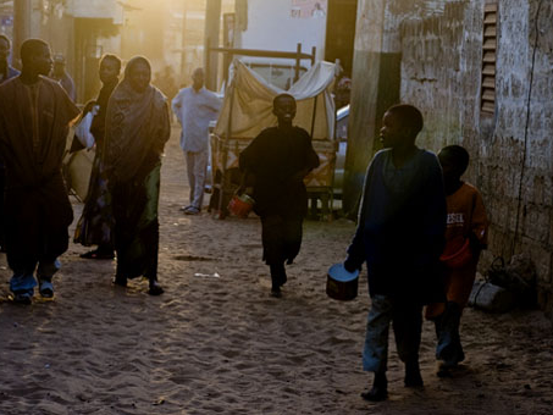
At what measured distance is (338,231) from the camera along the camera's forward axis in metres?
13.8

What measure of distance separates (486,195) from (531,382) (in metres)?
3.45

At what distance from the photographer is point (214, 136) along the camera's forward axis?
14.5 metres

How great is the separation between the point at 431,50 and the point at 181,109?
427 centimetres

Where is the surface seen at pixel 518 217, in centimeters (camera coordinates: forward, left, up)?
(894, -184, -8)

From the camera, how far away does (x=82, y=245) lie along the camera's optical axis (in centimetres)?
1059

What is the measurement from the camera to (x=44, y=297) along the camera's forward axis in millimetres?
8210

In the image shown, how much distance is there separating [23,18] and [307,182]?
162 inches

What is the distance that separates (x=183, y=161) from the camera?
2435cm

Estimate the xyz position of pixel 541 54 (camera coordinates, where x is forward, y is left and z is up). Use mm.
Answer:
(8530, -1921, 1111)

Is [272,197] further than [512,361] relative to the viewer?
Yes

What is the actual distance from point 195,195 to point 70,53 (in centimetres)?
2686

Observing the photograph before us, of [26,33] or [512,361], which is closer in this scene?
[512,361]

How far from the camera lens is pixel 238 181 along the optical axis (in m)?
13.9

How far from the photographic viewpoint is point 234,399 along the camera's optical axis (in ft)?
19.7

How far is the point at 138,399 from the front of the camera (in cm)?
585

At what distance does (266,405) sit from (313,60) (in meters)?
11.2

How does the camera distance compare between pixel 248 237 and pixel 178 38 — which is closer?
pixel 248 237

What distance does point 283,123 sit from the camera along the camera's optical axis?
949 cm

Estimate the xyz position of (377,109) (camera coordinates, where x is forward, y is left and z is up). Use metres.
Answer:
(14.06, -1.21, 1.17)

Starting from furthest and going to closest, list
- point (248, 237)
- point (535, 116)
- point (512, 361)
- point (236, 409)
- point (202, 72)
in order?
point (202, 72) > point (248, 237) > point (535, 116) > point (512, 361) > point (236, 409)

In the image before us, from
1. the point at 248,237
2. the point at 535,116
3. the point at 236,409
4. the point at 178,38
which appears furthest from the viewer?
the point at 178,38

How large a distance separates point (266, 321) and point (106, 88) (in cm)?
265
